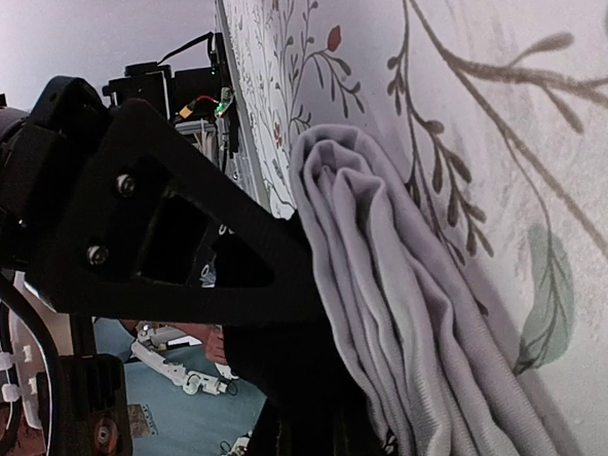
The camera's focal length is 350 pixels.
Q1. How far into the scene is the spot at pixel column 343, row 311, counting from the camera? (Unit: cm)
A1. 7.6cm.

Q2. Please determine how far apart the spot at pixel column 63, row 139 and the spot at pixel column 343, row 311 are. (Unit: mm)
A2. 90mm.

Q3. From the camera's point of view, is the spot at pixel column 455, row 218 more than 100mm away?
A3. No.

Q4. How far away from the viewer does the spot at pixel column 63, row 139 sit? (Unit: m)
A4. 0.082m.

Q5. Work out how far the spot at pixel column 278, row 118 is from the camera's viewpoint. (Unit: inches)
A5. 7.1in.

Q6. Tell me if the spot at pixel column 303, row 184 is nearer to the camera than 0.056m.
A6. No.

